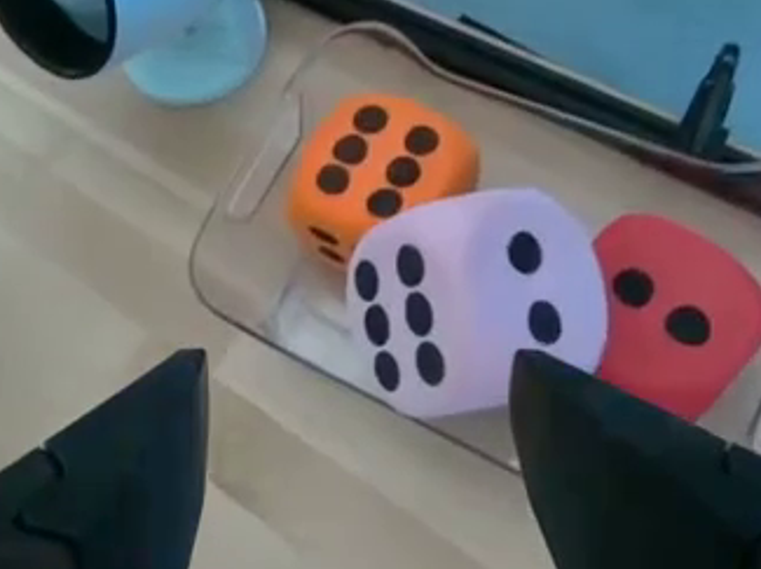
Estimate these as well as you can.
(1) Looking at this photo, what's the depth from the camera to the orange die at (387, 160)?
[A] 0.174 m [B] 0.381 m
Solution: [B]
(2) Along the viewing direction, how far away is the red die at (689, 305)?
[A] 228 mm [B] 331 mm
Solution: [B]
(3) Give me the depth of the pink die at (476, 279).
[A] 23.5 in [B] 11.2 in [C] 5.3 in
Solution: [B]
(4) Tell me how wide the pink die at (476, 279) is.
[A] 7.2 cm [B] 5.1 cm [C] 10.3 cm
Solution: [C]
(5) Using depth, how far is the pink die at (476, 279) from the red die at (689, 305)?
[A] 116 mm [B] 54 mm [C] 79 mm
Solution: [A]
